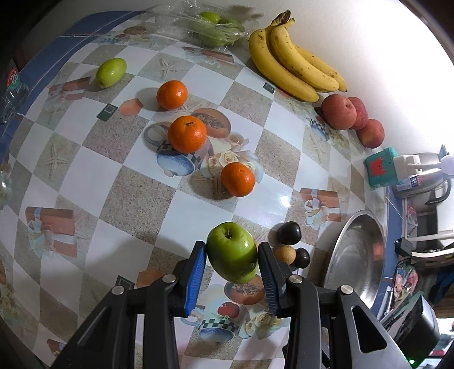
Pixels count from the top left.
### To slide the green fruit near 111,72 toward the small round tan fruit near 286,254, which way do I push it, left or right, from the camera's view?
Right

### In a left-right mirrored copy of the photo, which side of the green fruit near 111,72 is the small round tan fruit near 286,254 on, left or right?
Left

